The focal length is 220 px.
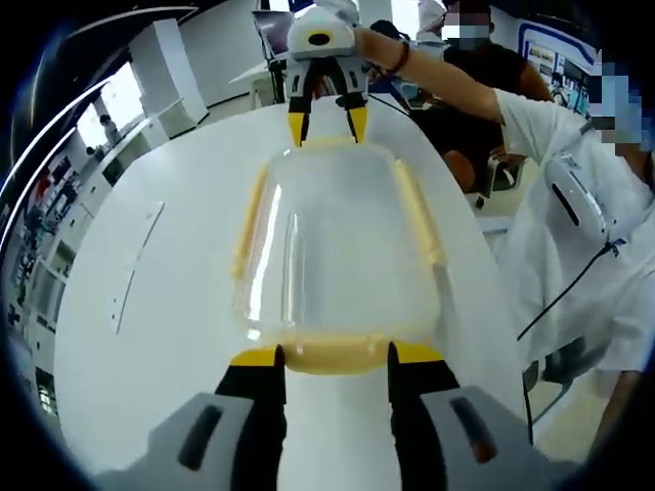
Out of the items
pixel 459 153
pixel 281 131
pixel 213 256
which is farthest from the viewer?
pixel 459 153

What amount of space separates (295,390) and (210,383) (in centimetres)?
10.0

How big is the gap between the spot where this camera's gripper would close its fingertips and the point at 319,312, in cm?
8.1

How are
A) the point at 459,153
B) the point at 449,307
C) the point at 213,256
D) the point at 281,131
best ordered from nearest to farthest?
the point at 449,307 < the point at 213,256 < the point at 281,131 < the point at 459,153

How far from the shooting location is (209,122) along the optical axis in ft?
9.400

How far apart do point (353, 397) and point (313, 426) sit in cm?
4.8

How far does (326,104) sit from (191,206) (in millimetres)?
463

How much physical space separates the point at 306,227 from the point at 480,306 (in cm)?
22.2

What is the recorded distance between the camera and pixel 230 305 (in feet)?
0.742

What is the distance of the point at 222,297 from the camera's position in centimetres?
23.3

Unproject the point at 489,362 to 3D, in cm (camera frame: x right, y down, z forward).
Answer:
(16.2, 12.1, 15.3)

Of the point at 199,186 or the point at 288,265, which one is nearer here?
the point at 288,265

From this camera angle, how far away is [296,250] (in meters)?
0.245

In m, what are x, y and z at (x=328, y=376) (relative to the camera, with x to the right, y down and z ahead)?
(-0.004, 0.123, 0.175)

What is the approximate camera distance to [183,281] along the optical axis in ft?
0.824

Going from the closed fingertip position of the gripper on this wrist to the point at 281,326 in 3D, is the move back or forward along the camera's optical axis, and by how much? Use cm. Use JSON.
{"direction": "forward", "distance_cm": 7.3}

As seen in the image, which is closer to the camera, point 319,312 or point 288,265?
point 319,312

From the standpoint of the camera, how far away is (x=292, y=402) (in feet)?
0.531

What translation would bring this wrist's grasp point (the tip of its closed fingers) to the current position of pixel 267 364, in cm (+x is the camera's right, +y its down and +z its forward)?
(-2.7, 0.4, -4.0)

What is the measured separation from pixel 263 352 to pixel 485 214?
1457 millimetres

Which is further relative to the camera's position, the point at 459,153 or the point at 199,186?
the point at 459,153

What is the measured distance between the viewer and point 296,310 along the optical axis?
207mm

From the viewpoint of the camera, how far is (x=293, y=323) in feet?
0.649

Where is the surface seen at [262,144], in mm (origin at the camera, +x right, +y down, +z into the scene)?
(-158, -226, 432)

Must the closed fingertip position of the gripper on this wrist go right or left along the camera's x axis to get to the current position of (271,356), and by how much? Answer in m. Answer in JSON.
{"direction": "left", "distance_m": 0.027}

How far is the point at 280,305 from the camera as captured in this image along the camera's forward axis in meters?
0.213

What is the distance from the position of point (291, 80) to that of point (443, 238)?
276 mm
